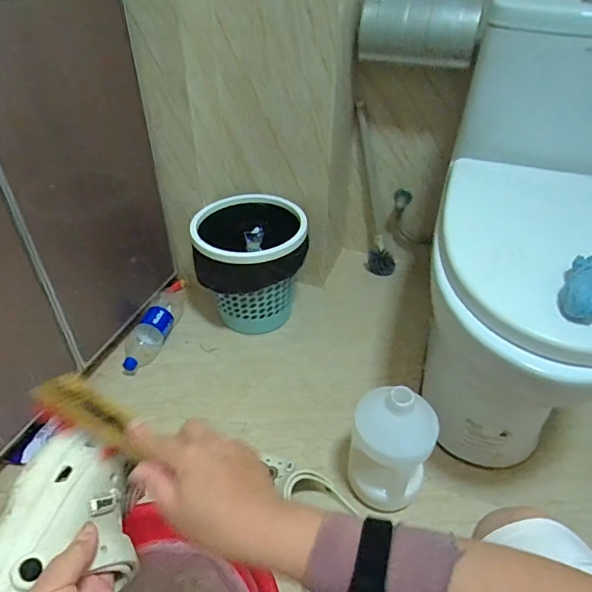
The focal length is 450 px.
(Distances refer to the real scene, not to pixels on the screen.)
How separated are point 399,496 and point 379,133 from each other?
84.8 centimetres

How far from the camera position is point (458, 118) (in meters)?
1.002

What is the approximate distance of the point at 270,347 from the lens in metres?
1.125

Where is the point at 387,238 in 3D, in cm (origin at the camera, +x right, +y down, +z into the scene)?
(26.3, -16.5, 129.1)

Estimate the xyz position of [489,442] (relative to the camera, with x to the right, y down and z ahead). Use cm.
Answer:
(35.8, 27.1, 83.2)

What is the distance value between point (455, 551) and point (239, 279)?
2.634 ft

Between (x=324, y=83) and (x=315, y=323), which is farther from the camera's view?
(x=315, y=323)

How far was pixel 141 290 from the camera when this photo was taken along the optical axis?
1.113 m

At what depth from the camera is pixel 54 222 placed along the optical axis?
979 mm

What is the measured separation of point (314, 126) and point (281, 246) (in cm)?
27.7

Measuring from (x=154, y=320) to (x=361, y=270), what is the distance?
596mm

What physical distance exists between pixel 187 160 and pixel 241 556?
0.882 m

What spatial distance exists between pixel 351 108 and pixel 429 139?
0.207m

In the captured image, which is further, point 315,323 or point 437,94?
point 315,323

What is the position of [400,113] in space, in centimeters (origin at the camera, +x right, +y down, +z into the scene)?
(25.9, -45.3, 111.4)

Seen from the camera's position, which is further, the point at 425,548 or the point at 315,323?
the point at 315,323

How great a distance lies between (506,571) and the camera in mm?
284

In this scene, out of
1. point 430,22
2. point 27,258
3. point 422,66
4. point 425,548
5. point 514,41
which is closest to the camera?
point 425,548

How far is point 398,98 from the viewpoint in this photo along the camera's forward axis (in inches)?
42.96

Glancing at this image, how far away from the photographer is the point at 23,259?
781 millimetres

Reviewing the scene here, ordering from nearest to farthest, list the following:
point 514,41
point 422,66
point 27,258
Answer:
point 27,258 → point 422,66 → point 514,41

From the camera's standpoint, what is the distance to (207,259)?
103.5 centimetres

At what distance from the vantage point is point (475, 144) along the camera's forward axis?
1.477 meters
